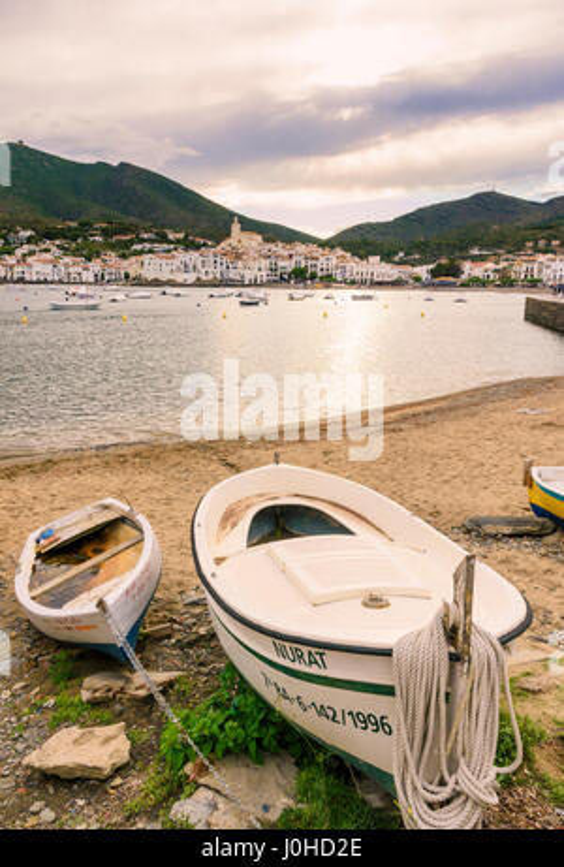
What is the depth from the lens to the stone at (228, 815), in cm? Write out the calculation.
Edge pixels: (208, 821), (250, 821)
Actual span across the line of sight ≈ 29.5 cm
Apparent span = 250 − 208 = 42 px
Focal length ≈ 530 px
Distance = focal length × actual span / apparent span = 530 × 29.5 / 42 = 372.3 cm
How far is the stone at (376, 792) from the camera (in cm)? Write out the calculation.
Edge pixels: (359, 780), (389, 809)
Actual span across the line of sight ≈ 31.0 cm
Apparent span = √((389 − 359)² + (809 − 780)²) = 42 px
Distance = focal length × actual span / apparent span = 530 × 31.0 / 42 = 391.2 cm
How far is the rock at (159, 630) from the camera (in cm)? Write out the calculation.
Edge pixels: (144, 632), (172, 624)
Actual span across the line of sight ≈ 34.9 cm
Apparent span = √((172 − 144)² + (632 − 624)²) = 29 px
Distance = focal length × actual span / apparent span = 530 × 34.9 / 29 = 637.8 cm
